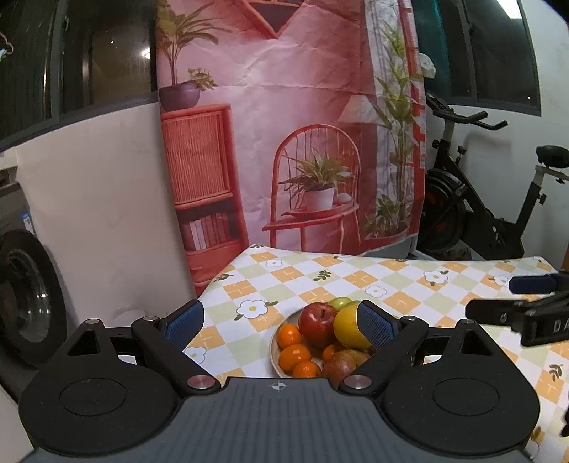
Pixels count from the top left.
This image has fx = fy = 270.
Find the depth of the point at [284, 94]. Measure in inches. 32.0 inches
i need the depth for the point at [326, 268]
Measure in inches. 23.1 inches
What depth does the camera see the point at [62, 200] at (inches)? 32.0 inches
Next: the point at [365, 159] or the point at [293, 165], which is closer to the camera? the point at [293, 165]
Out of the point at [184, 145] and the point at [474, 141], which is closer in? the point at [184, 145]
